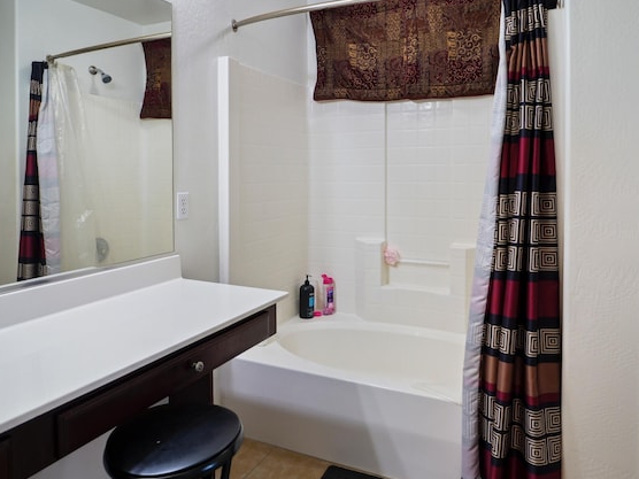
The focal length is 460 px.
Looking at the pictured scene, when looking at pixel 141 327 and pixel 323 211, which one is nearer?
pixel 141 327

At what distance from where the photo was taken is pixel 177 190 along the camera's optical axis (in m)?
1.95

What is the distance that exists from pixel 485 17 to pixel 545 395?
1836mm

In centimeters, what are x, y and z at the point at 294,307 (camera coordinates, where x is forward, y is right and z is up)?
(283, -15, -41)

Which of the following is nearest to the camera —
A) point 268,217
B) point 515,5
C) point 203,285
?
point 515,5

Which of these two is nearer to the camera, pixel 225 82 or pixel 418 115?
pixel 225 82

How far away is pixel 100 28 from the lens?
1.62 meters

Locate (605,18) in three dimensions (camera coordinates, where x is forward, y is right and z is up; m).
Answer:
(1.41, 0.89, 0.69)

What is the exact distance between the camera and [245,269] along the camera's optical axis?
7.65ft

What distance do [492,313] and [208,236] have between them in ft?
4.18

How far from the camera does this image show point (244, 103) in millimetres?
2292

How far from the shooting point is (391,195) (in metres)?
2.71

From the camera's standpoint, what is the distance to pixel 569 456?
59.7 inches

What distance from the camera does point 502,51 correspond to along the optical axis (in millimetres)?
1592

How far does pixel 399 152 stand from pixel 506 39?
1.12 meters

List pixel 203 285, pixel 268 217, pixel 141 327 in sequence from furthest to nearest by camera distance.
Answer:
pixel 268 217, pixel 203 285, pixel 141 327

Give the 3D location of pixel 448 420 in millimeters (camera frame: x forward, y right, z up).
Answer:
(1737, 490, -688)

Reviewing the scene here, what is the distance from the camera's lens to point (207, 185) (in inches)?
83.6

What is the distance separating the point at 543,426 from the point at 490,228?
68cm

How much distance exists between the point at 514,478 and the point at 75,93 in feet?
6.50

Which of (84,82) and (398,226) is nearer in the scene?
(84,82)

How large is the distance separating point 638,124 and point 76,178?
5.95 ft

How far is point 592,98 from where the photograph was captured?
4.71ft
